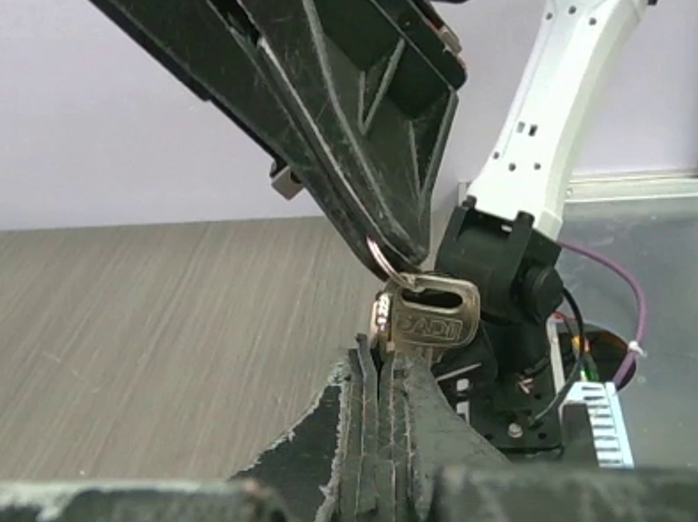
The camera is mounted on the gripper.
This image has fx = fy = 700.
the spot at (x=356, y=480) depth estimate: 81 millimeters
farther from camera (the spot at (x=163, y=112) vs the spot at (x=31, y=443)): The spot at (x=163, y=112)
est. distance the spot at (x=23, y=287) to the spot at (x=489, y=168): 578 millimeters
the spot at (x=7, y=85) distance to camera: 828 millimeters
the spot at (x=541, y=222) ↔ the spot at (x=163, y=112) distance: 504 millimeters
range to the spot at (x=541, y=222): 480 millimeters
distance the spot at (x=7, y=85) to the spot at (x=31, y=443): 439 millimeters
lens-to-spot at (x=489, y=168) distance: 499 millimeters
